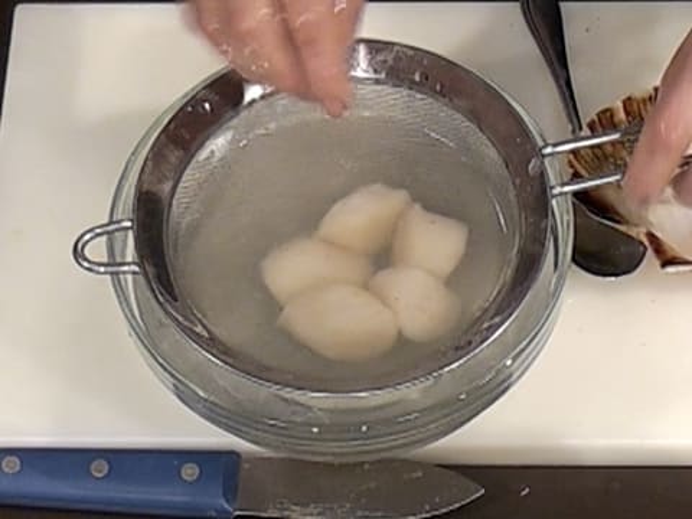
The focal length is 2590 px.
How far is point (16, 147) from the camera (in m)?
1.214
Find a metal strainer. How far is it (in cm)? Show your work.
Position in the image: (303, 170)
Edge pixels: (74, 253), (614, 136)
Span in pixels = sqrt((614 - 74)**2 + (253 - 136)**2) = 553 px
Actual span ~ 24.9 cm
Distance from the camera = focal length * actual span / span in pixels = 2590 * 24.9 / 553 = 116.6 cm
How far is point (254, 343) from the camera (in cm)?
112.4
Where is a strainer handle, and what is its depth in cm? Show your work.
Position in the image: (583, 144)
Edge pixels: (551, 186), (637, 126)
Span in pixels = sqrt((637 - 551)**2 + (186 - 126)**2) = 105 px
Actual span ~ 4.5 cm
Distance from the camera = focal length * actual span / span in pixels = 2590 * 4.5 / 105 = 111.0 cm
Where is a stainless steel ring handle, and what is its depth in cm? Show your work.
Position in the image: (103, 264)
Edge pixels: (77, 238), (140, 268)
Span in pixels = sqrt((140 - 77)**2 + (268 - 238)**2) = 70 px
Actual span ~ 3.0 cm
Distance from the camera = focal length * actual span / span in pixels = 2590 * 3.0 / 70 = 111.0 cm
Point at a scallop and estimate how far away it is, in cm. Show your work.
Position in the image: (340, 323)
Edge pixels: (283, 312), (397, 333)
Span in pixels = sqrt((397 - 283)**2 + (333 - 312)**2) = 116 px
Actual span ~ 5.0 cm
Distance from the camera = focal length * actual span / span in pixels = 2590 * 5.0 / 116 = 111.6 cm
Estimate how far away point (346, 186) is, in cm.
116.8
